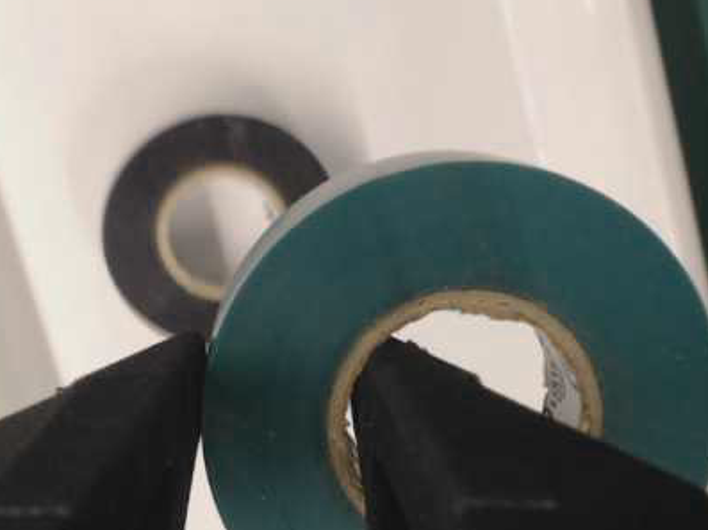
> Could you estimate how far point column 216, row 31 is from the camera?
Somewhere near 33.7 centimeters.
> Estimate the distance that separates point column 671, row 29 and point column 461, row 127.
About 7.2 centimeters apart.
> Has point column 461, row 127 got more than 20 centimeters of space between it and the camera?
Yep.
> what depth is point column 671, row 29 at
36.6 centimeters from the camera.
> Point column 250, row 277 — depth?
About 14.1 centimeters.
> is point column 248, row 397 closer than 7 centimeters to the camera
Nope.
